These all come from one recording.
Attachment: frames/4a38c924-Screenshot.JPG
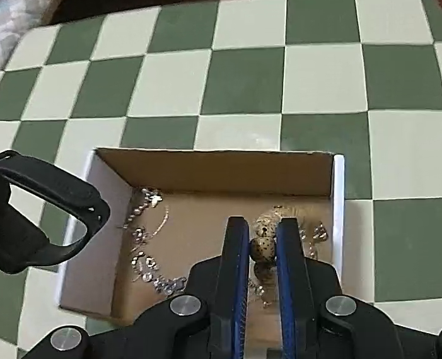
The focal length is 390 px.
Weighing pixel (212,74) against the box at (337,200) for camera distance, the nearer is the box at (337,200).
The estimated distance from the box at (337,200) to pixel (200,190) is 129 mm.
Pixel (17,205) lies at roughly 367 mm from the camera.
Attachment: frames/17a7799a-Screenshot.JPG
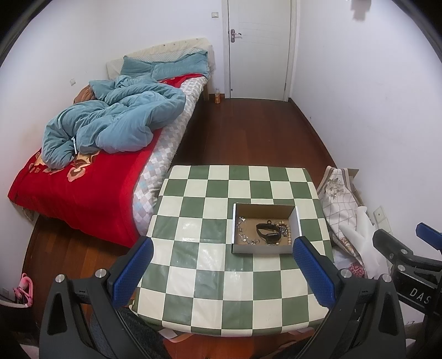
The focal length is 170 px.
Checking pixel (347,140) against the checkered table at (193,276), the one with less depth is the checkered table at (193,276).
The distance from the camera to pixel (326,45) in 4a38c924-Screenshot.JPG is 351 mm.
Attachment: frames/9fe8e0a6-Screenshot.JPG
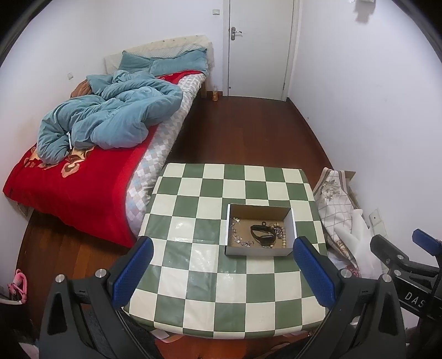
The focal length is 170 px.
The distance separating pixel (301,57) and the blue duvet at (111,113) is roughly 2121 mm.
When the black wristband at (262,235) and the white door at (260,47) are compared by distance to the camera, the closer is the black wristband.
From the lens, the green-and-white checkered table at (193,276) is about 390 mm away.
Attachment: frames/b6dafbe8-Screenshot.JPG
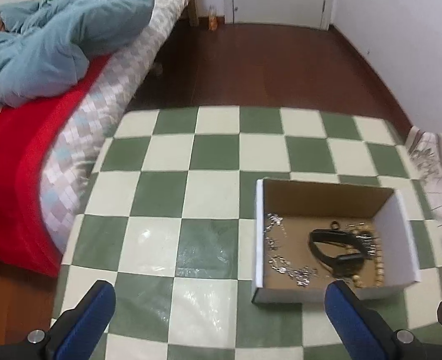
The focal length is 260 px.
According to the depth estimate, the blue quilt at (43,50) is 386 mm from the camera.
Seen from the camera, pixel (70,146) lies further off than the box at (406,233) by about 184 mm.
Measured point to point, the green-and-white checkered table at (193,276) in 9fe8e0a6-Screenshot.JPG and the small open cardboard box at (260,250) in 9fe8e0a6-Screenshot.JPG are 182 mm apart.
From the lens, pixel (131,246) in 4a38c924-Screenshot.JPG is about 318 mm away.
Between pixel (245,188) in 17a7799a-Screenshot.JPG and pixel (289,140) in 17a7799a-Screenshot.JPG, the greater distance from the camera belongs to pixel (289,140) in 17a7799a-Screenshot.JPG.
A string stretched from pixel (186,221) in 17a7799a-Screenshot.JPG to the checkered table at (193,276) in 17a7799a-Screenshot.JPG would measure 173 mm.
